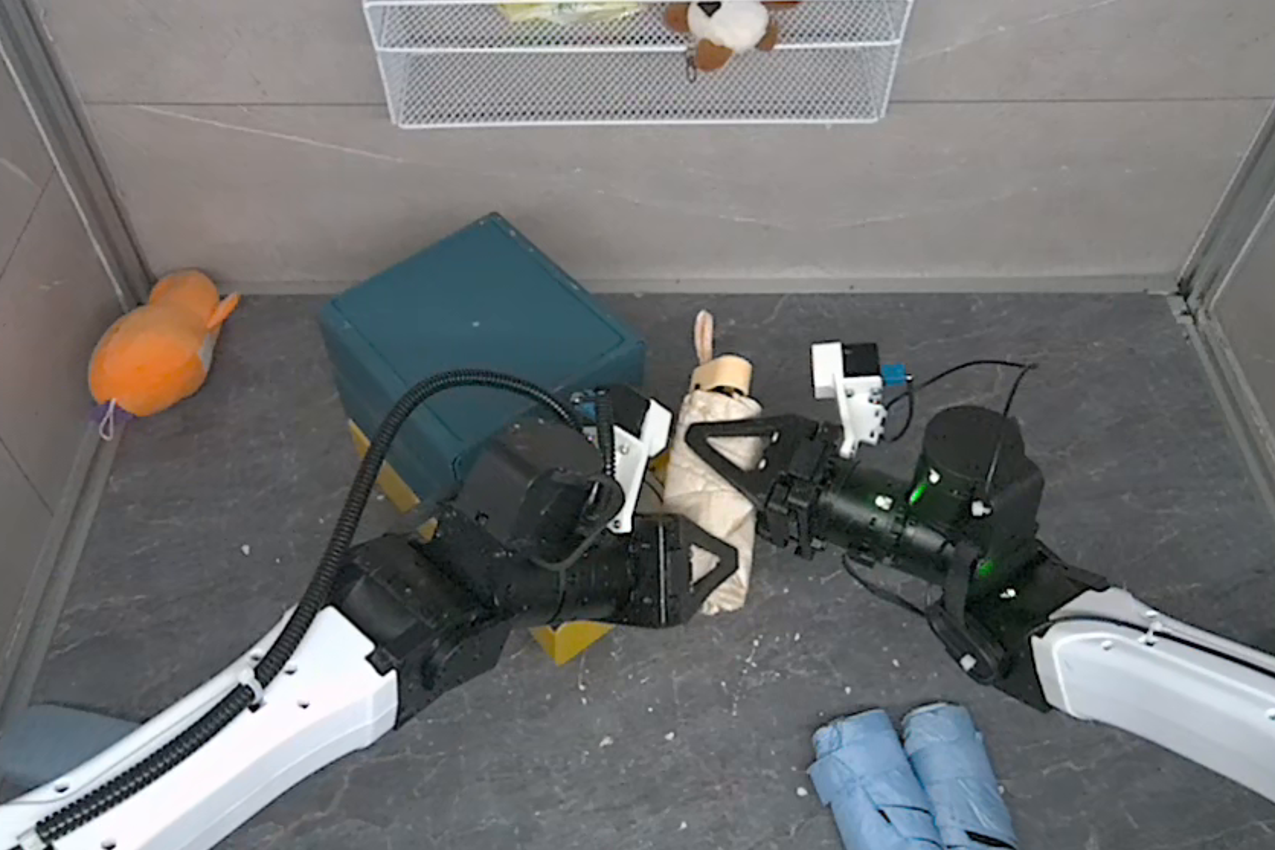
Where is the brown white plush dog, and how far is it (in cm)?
(722, 19), 87.0 cm
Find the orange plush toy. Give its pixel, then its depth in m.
(148, 362), 1.076 m
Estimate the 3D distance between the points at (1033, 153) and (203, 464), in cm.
89.0
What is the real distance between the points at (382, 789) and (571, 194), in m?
0.612
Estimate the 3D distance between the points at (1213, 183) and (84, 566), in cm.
119.5
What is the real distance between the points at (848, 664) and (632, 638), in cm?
18.7
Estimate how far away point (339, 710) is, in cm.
50.4
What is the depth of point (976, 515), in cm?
63.9
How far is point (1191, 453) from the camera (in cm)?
109.7
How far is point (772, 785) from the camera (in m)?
0.884
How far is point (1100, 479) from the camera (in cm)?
108.0
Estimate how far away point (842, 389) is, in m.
0.757
